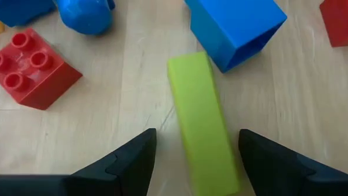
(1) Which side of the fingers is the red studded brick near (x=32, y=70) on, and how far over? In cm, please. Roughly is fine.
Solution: Looks like 9 centimeters left.
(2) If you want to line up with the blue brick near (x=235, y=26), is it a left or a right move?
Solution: I'd say right.
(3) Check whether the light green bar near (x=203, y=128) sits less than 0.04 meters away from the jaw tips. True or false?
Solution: true
